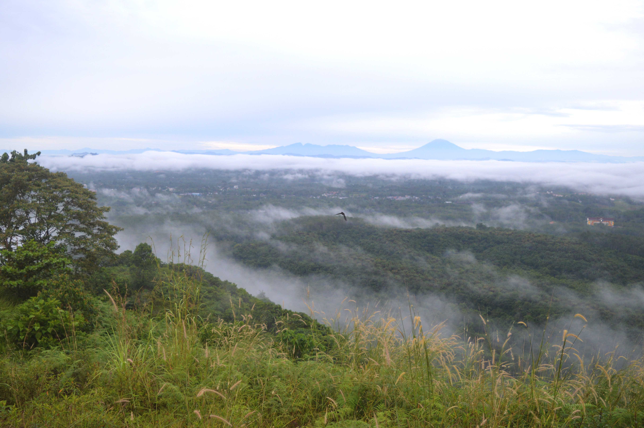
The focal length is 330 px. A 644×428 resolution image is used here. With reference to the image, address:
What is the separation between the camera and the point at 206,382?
9.16ft

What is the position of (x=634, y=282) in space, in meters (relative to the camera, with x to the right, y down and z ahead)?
(43.25, 9.45, 51.34)

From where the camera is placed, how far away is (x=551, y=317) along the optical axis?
120ft

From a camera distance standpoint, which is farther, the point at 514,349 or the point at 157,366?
the point at 514,349

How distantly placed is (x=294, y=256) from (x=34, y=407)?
6166 centimetres

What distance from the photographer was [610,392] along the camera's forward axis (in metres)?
2.74

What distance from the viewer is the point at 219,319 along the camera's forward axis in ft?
14.2

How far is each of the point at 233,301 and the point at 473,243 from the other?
70.5 m

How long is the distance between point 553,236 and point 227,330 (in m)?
87.4

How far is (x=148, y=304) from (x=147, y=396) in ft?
13.7

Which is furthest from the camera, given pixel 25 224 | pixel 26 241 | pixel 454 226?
pixel 454 226

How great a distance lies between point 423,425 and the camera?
237 centimetres

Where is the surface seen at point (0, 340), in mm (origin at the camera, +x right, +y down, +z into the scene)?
(-3432, 1350, 3317)

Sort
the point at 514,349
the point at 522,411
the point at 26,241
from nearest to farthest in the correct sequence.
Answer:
the point at 522,411 → the point at 26,241 → the point at 514,349

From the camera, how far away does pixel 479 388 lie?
102 inches

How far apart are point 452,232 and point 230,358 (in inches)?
3118

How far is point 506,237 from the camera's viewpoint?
2912 inches

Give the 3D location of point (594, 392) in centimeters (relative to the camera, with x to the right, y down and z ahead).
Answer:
(184, 121, 251)

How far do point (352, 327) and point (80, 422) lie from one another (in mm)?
3181

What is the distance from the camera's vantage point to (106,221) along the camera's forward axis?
14633 millimetres

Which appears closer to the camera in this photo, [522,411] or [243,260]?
[522,411]

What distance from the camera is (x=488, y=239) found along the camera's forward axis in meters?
72.8
